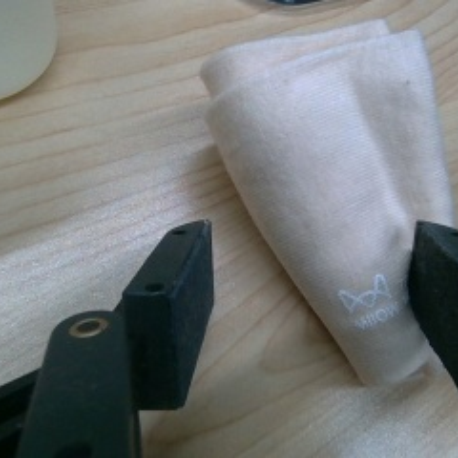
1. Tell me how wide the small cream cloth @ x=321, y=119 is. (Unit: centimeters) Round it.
Approximately 5 centimeters.
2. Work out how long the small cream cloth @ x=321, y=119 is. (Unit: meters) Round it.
It measures roughly 0.09 meters.
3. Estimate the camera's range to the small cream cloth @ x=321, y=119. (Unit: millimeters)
Maybe 93 millimeters.
